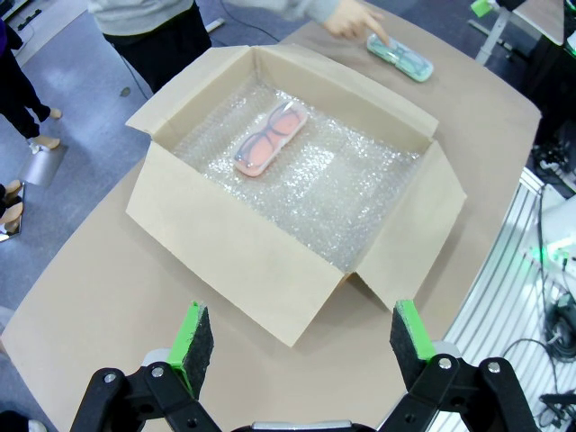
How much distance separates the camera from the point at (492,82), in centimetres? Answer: 65
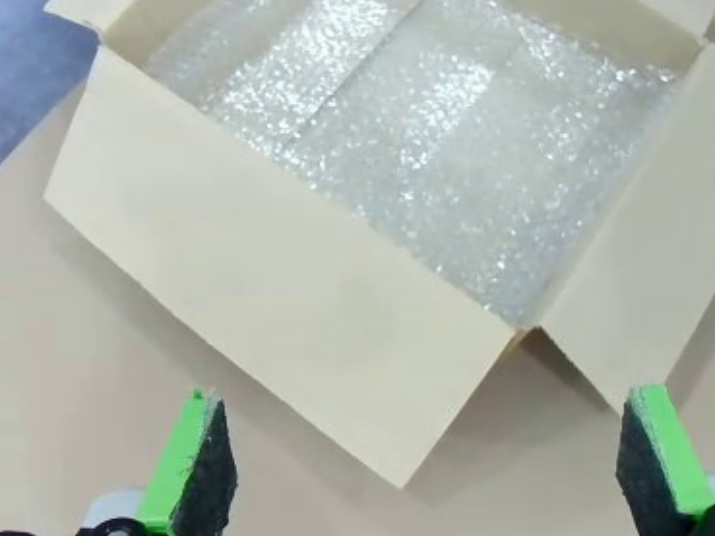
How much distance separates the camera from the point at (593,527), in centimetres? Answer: 45
